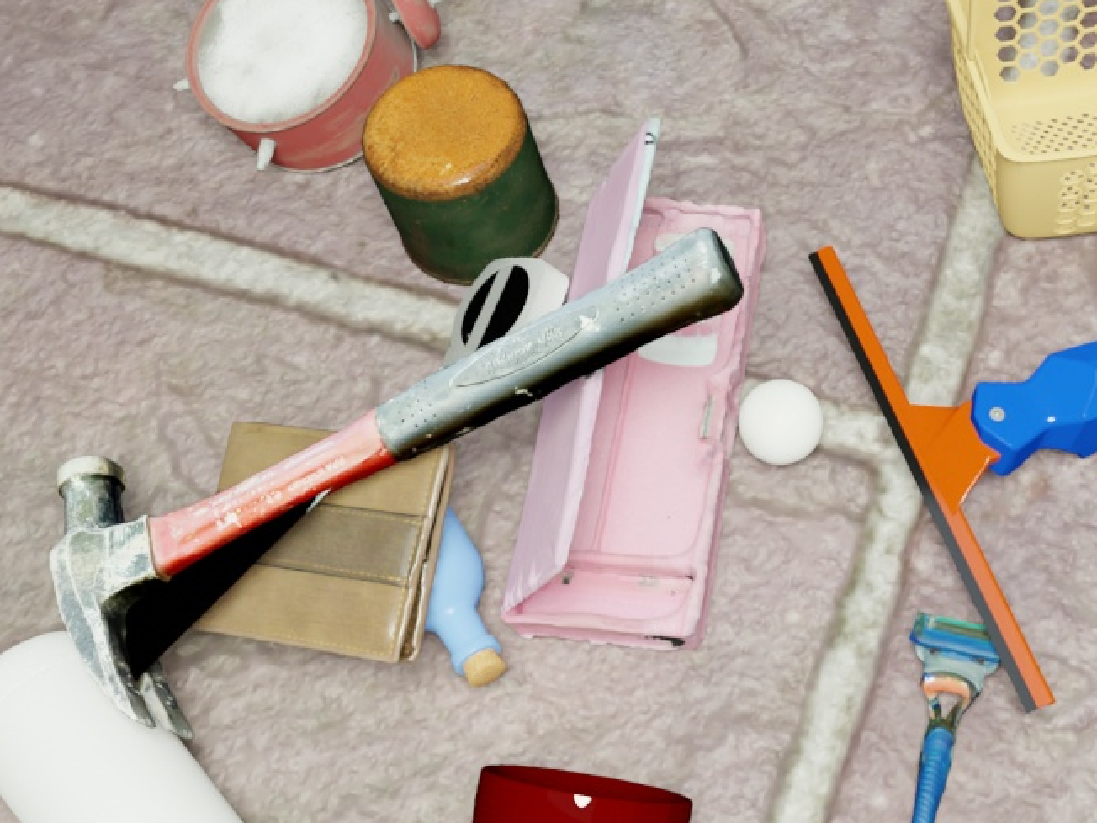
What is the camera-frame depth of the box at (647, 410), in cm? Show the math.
Edges: (657, 122), (553, 638)
True span parallel to the image plane ≈ 24.2 cm
Apparent span = √((657 − 553)² + (638 − 122)²) = 526 px
Focal length ≈ 1540 px
Distance = focal length × true span ÷ apparent span = 1540 × 24.2 ÷ 526 = 70.9 cm
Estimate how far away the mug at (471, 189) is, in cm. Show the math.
Edges: (418, 72), (496, 260)
True span parallel to the image plane ≈ 10.4 cm
Apparent span = √((496 − 418)² + (260 − 72)²) = 204 px
Distance = focal length × true span ÷ apparent span = 1540 × 10.4 ÷ 204 = 78.5 cm
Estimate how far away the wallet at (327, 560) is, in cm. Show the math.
Edges: (218, 479), (445, 513)
True span parallel to the image plane ≈ 10.1 cm
Apparent span = √((445 − 218)² + (513 − 479)²) = 230 px
Distance = focal length × true span ÷ apparent span = 1540 × 10.1 ÷ 230 = 67.6 cm
